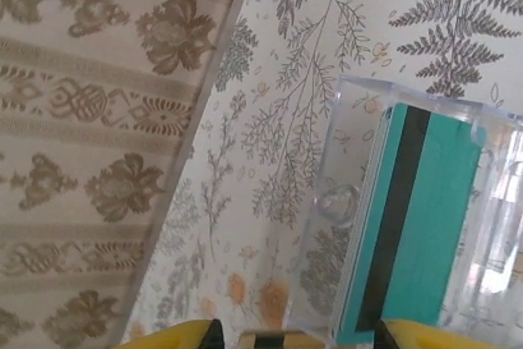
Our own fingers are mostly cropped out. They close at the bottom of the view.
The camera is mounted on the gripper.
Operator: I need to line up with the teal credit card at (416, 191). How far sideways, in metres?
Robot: Right: 0.046 meters.
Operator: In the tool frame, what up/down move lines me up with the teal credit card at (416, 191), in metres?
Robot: Down: 0.021 meters.
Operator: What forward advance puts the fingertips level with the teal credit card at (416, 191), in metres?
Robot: 0.095 meters.
